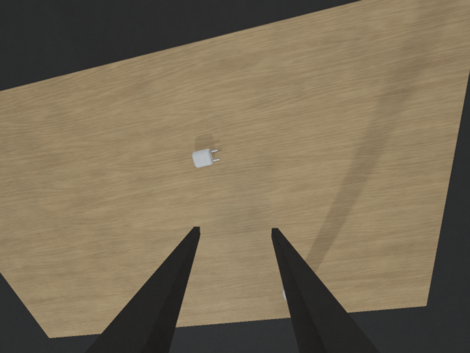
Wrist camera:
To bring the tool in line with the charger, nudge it left.
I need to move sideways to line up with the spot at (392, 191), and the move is 0.344 m to the right.
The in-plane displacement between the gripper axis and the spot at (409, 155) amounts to 0.357 m to the right and 0.028 m up.
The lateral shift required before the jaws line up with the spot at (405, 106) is 0.321 m to the right.
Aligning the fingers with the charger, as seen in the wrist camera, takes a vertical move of 0.024 m up.
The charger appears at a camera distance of 0.353 m.
